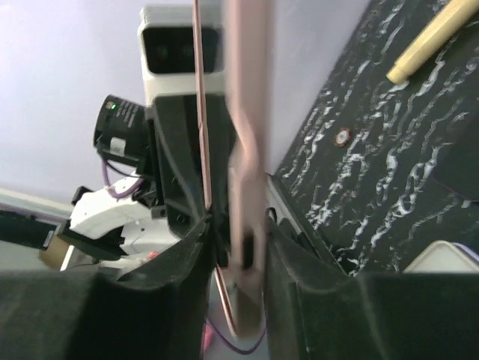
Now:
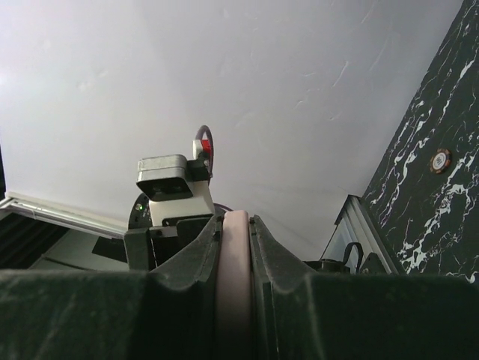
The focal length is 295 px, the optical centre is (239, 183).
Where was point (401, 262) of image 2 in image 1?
[309, 221]
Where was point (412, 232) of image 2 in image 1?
[319, 196]
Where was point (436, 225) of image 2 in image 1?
[339, 187]
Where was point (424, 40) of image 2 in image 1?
[332, 42]
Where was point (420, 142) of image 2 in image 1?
[326, 123]
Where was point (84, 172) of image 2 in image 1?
out of view
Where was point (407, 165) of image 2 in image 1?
[315, 142]
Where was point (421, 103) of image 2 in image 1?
[328, 92]
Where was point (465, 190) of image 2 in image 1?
[361, 157]
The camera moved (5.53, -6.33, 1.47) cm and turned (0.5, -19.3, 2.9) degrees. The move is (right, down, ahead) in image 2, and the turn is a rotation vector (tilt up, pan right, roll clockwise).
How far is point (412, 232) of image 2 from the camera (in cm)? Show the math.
Match in image 1: (319, 196)
Lens distortion: small
With the camera's turn undone = (319, 196) rotated by (-0.5, 19.3, -2.9) degrees = (442, 193)
Shift in y = 193 − 232 = -39 px
Pixels from centre = 193 − 183 = 10 px
Depth = (focal length × move down − pixels from centre × move ahead) ÷ shift = (295 × (-6.33) − 10 × 1.47) ÷ (-39) = (-1867.35 − 14.7) ÷ (-39) = -1882.05 ÷ (-39) = 48.3 cm
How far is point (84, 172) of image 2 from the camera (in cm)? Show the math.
Match in image 1: out of view, so can't triangulate
Depth ≈ 82.1 cm
